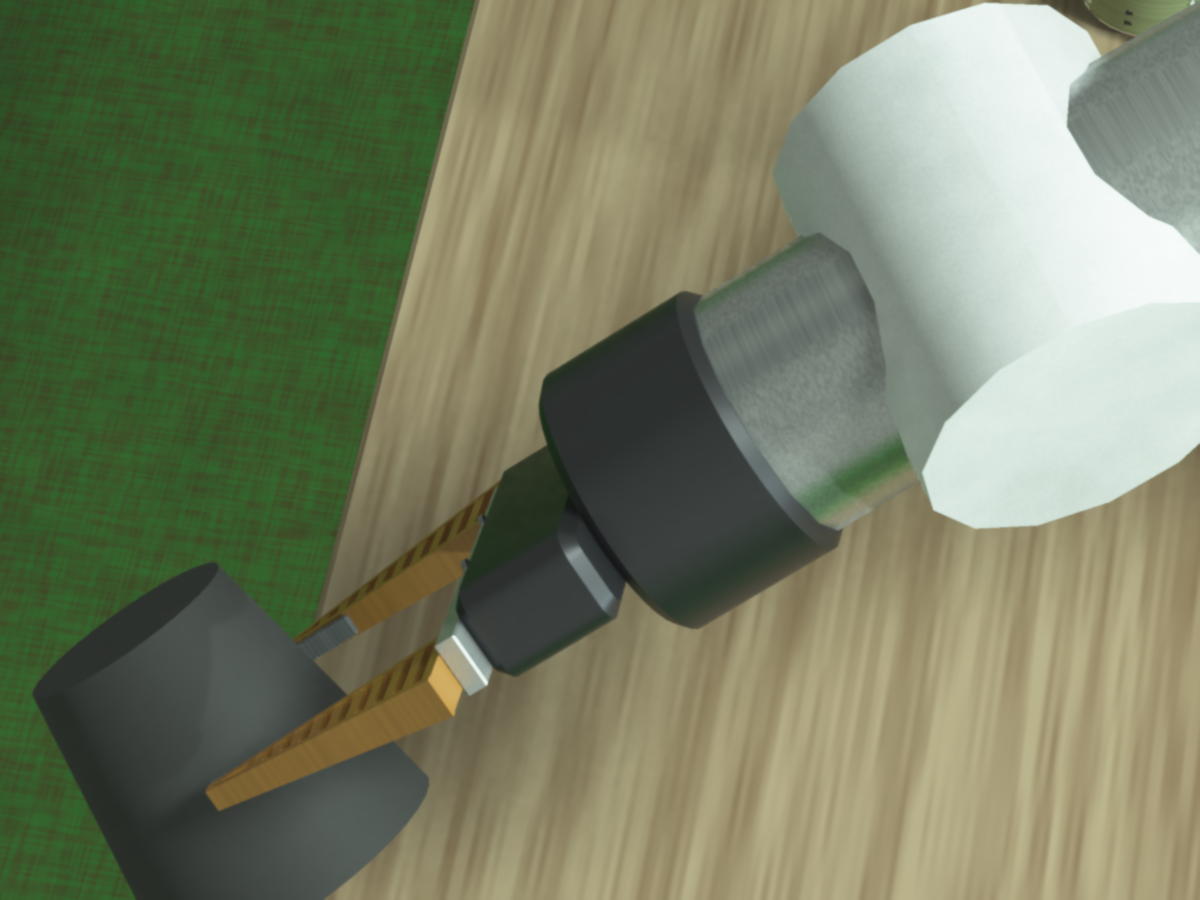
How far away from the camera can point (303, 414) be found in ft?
7.744

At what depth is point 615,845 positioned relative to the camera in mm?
1156

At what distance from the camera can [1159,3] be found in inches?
51.07

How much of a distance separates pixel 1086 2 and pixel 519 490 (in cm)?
40.1

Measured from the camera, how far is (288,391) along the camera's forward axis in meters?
2.370

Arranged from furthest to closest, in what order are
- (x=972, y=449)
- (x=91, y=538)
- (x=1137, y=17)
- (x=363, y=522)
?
(x=91, y=538) → (x=1137, y=17) → (x=363, y=522) → (x=972, y=449)

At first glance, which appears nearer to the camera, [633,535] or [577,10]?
[633,535]

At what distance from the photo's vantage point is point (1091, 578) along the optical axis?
120.4cm

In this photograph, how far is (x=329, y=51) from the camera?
8.236 feet

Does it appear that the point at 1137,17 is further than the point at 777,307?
Yes

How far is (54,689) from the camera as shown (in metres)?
0.993

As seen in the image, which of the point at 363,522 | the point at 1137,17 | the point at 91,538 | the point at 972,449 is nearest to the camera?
the point at 972,449

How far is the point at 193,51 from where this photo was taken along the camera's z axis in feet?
8.240

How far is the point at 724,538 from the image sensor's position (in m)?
0.946

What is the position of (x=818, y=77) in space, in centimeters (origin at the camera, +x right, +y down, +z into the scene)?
(7.3, -12.4, 131.0)

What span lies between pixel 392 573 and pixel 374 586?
1.1 cm

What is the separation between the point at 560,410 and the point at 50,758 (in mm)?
1327

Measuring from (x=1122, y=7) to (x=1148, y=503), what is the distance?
18.4cm

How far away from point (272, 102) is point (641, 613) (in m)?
1.336

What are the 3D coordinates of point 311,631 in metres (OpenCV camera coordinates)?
(-0.077, 0.048, 1.049)

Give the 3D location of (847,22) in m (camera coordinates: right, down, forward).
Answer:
(0.083, -0.144, 1.323)
